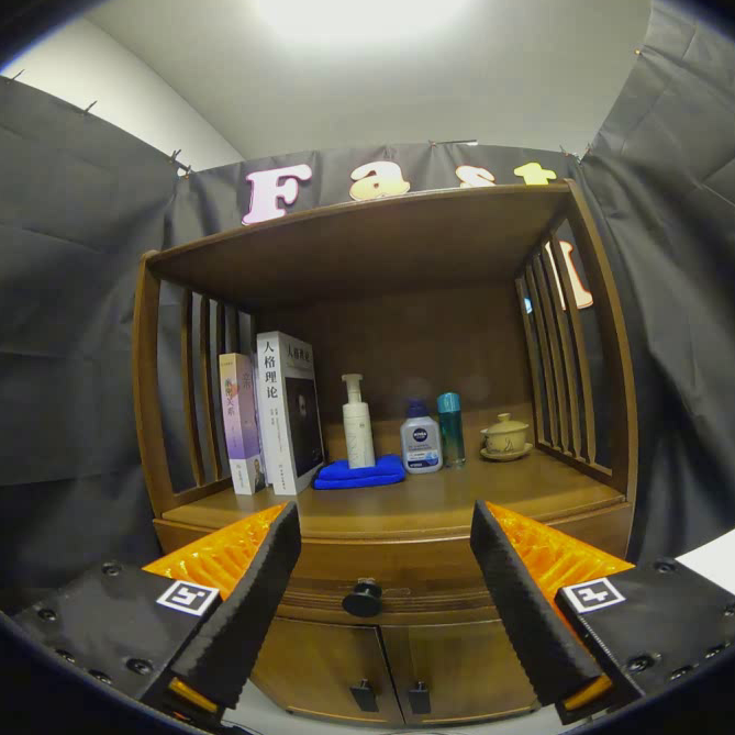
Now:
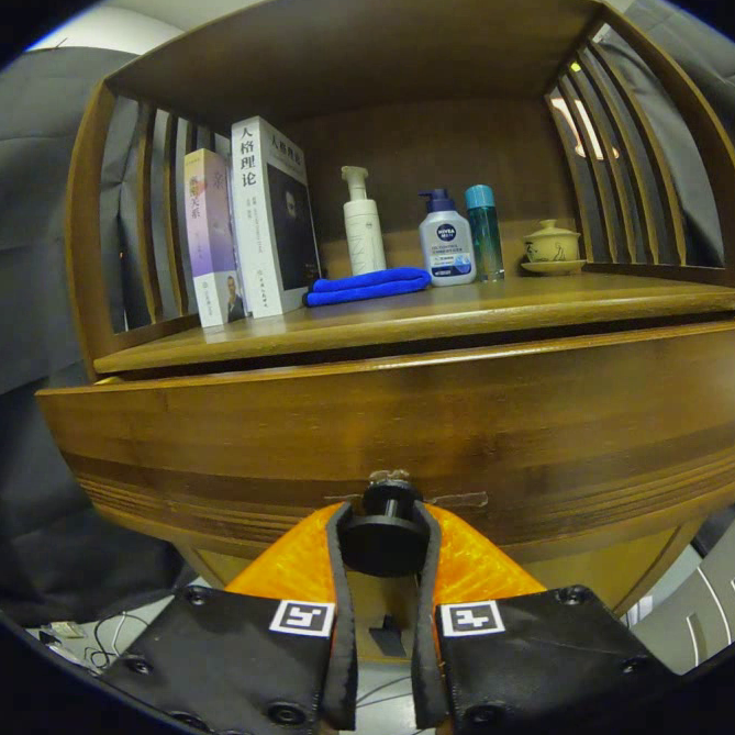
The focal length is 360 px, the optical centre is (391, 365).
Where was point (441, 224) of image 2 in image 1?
[416, 428]
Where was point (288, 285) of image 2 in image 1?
[300, 471]
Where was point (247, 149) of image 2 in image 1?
[270, 364]
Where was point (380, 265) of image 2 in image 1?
[369, 457]
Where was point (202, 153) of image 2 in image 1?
[234, 357]
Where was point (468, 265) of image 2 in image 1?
[436, 459]
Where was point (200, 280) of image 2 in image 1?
[235, 462]
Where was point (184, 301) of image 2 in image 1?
[219, 468]
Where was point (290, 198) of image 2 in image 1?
[302, 400]
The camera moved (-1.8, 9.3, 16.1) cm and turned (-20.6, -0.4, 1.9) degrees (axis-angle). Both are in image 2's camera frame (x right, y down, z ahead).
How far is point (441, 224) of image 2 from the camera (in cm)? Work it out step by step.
Match in image 1: (416, 428)
Lens distortion: too large to triangulate
Depth by eye ≈ 38.2 cm
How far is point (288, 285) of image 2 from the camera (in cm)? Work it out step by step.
Match in image 1: (300, 471)
Lens distortion: too large to triangulate
Depth by eye ≈ 36.1 cm
